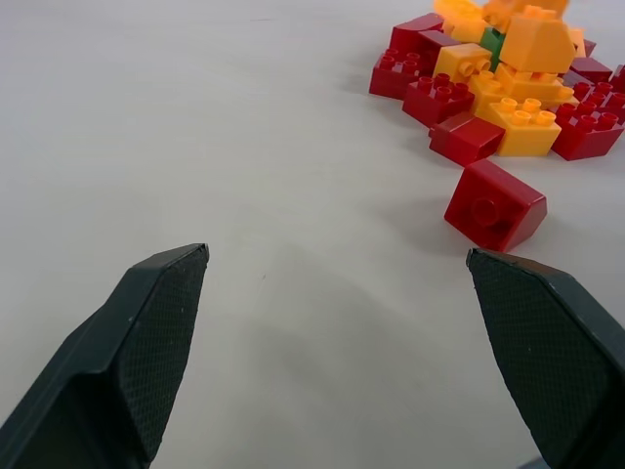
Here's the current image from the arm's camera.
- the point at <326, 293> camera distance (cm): 13.8
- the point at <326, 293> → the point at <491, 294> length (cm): 6.1
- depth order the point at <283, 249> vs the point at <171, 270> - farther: point at <283, 249>
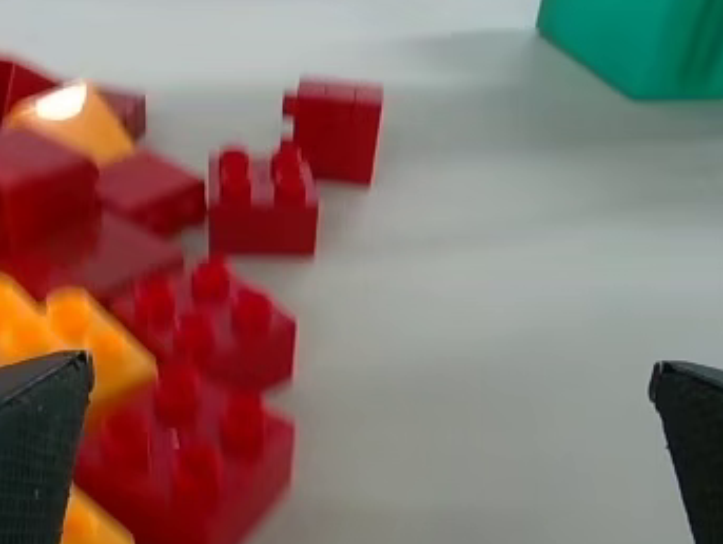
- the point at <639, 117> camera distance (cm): 40.1
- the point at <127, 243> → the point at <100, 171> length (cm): 4.2
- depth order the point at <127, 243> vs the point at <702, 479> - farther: point at <127, 243>
